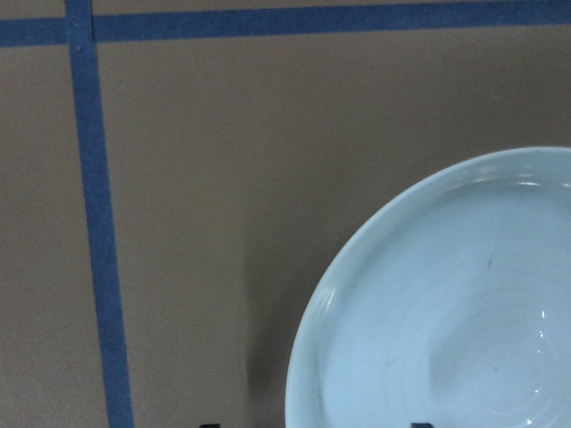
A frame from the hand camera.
Q1. Distance of the point at 301,156 from the lens?
A1. The camera is 16.8 centimeters from the point at 301,156.

Q2. Distance of the point at 426,249 from the lens?
A2. The camera is 16.9 centimeters from the point at 426,249.

Q3. Distance of the point at 408,91 from the lens?
A3. The camera is 16.8 centimeters from the point at 408,91.

Q4. Distance of the point at 27,337 from the lens?
A4. The camera is 16.7 centimeters from the point at 27,337.

